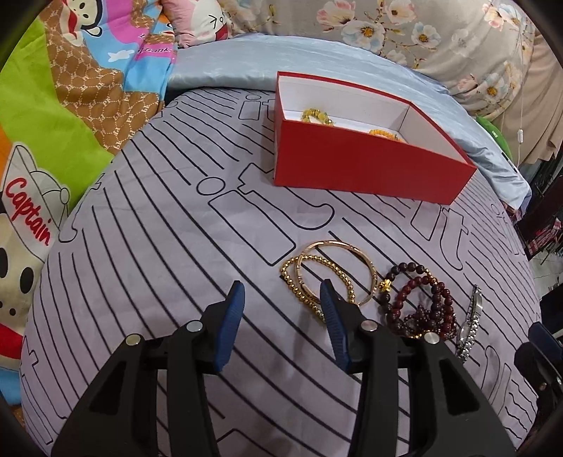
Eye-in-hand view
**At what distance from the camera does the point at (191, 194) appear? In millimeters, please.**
Estimated at 176 millimeters.

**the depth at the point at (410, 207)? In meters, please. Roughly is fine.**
Its depth is about 0.20 meters.

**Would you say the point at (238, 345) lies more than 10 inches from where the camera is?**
Nope

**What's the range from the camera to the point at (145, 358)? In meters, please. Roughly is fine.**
The camera is 0.06 meters from the point at (145, 358).

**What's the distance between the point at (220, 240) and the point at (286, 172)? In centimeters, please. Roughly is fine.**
It comes to 8 centimeters.

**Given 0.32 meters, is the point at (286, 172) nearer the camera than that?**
Yep

